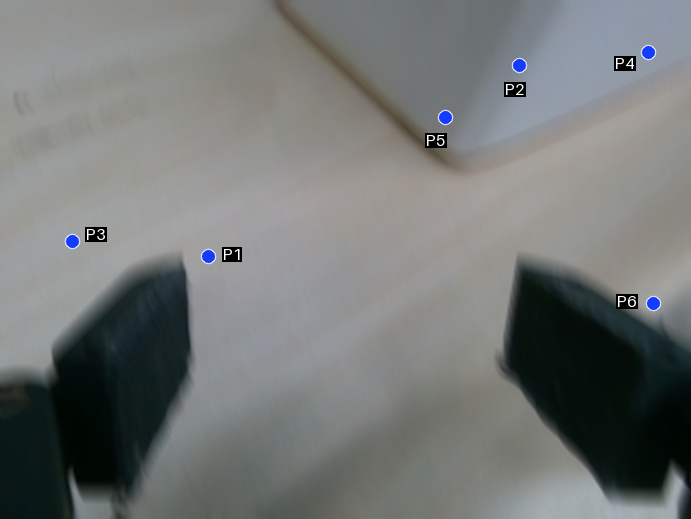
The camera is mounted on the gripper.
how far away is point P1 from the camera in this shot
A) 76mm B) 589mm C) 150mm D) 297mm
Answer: C)
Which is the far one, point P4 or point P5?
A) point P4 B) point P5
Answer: A)
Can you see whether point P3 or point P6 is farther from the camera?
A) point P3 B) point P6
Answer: B)
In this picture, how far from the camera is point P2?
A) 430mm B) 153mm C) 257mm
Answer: B)
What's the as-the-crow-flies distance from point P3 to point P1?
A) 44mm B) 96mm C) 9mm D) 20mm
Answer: A)
